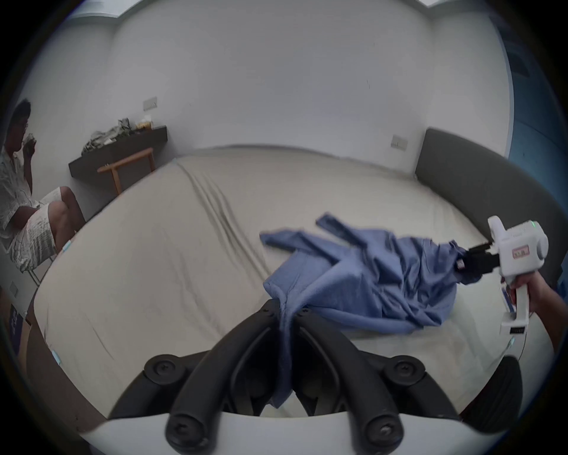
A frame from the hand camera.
Looking through the camera, the spot at pixel (x=168, y=291) is about 247 millimetres away.
A string stretched from the spot at pixel (x=332, y=84) to the spot at pixel (x=168, y=291) would measure 1457 millimetres.
The depth of the spot at pixel (x=393, y=135) is 1100 millimetres.
Of the spot at pixel (x=270, y=173) and the spot at pixel (x=332, y=84), nearest the camera position is the spot at pixel (x=270, y=173).
The spot at pixel (x=351, y=139) is at a depth of 1165 millimetres.
The spot at pixel (x=175, y=190) lies at roughly 560 millimetres from the camera.
